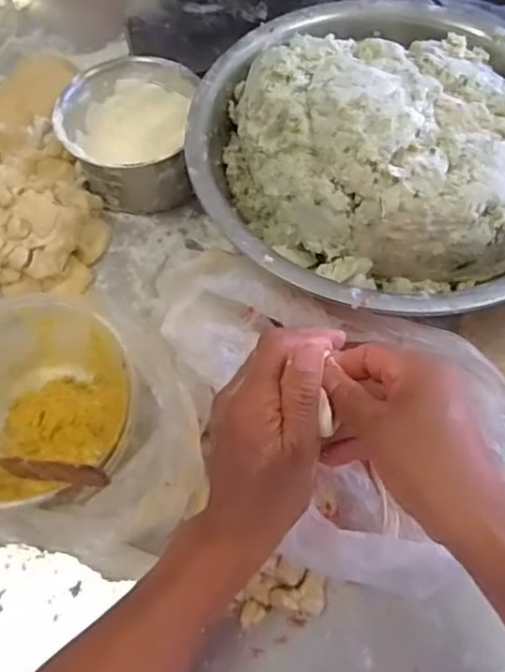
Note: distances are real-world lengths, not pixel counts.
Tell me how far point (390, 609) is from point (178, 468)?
194 mm

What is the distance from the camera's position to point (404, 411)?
1.144ft

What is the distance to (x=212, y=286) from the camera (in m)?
0.49

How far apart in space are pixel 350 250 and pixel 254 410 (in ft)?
0.76

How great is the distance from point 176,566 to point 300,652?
164mm

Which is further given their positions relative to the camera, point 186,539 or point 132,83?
point 132,83

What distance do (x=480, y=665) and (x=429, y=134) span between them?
42.5cm

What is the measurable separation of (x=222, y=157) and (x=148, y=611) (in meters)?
0.41

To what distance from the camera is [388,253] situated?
1.736 feet

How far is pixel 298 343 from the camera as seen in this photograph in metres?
0.37

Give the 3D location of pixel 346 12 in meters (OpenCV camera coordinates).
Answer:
(0.106, -0.365, 0.629)

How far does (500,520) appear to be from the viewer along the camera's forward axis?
320 mm

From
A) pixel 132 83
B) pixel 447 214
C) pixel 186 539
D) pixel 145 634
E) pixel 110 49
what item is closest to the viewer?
pixel 145 634

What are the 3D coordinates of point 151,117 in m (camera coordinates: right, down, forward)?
(-0.116, -0.256, 0.681)

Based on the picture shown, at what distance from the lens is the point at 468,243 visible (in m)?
0.51

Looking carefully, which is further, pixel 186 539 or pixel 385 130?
pixel 385 130

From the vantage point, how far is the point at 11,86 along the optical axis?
0.66 meters

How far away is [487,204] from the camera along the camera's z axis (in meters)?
0.49

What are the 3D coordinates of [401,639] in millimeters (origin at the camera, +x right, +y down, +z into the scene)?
(113, 223, 479)

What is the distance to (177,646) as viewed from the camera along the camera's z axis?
1.192 ft

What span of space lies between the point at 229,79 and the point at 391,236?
248 mm

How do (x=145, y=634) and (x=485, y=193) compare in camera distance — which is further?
(x=485, y=193)

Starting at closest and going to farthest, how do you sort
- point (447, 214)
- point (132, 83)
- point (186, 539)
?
point (186, 539) < point (447, 214) < point (132, 83)
